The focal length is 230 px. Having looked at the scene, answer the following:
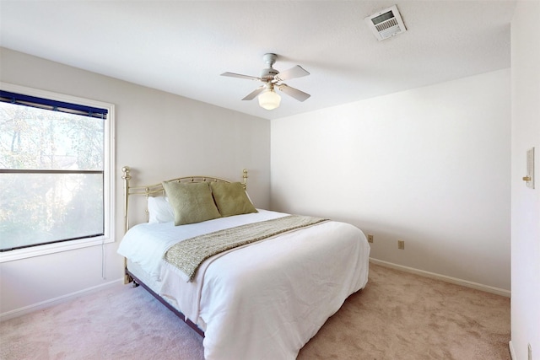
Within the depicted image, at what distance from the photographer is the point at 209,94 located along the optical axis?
10.7 ft

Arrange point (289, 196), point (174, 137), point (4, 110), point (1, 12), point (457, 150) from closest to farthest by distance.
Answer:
point (1, 12)
point (4, 110)
point (457, 150)
point (174, 137)
point (289, 196)

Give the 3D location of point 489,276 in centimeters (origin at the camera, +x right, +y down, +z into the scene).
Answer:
(247, 109, 256)

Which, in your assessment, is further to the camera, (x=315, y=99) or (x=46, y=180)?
(x=315, y=99)

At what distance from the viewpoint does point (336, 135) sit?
149 inches

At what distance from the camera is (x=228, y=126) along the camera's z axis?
13.2 ft

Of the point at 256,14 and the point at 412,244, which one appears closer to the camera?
the point at 256,14

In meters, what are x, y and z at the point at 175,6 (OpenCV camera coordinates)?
(-0.65, -1.20, 1.57)

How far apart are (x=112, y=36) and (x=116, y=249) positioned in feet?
7.45

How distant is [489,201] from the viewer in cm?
256

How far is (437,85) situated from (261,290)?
3.19m

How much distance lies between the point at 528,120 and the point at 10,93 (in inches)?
155

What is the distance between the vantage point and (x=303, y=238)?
2098 millimetres

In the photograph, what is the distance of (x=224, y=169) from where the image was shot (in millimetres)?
3959

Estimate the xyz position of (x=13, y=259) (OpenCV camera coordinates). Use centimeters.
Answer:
(-240, 74, 213)

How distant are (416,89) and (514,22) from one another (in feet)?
4.66

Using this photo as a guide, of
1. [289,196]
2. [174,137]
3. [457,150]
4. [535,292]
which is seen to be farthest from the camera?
[289,196]

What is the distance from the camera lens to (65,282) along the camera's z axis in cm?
240

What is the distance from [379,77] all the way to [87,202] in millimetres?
3655

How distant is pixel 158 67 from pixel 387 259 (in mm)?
3840

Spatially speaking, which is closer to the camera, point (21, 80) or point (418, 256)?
point (21, 80)

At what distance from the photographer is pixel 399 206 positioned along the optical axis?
10.4 ft

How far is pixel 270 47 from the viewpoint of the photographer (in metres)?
2.06
